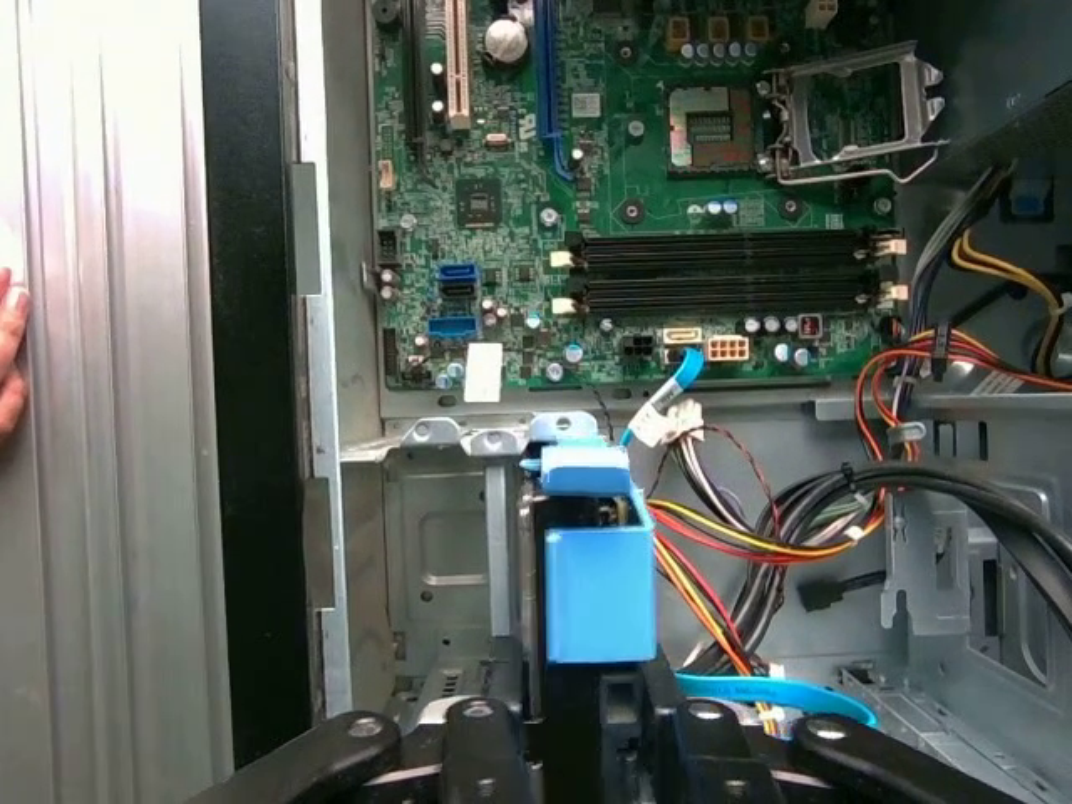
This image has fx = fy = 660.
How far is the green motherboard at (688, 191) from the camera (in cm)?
30.8
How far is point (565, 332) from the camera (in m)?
0.308
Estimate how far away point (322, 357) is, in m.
0.158
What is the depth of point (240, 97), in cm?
15.2
